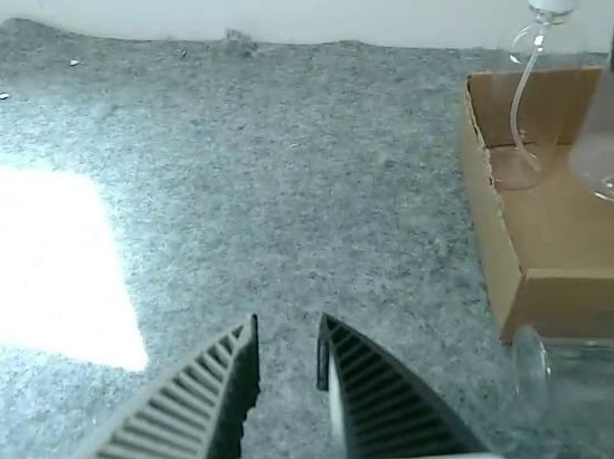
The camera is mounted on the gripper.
What distance is the point at [10, 249] from the camera at in inches? Reply in plain English.

The depth is 12.5 in.

How far does the point at [512, 111] lie from the point of view of this shot in inches? Reply in plain English.

Looks like 11.6 in.

Which lies at a shorter distance from the camera: the point at [380, 107] or the point at [157, 400]? Reply in plain English.

The point at [157, 400] sits closer.

Relative to the camera, is the point at [69, 204] farther off than the point at [130, 304]? (yes/no)

Yes

How long would a straight line from the point at [130, 304] to the point at [512, 111] be in inches? Reply in plain English.

Approximately 9.6 in.

So how far is the point at [69, 204] from the point at [157, 400] in inches? Reply in plain English.

About 11.2 in.

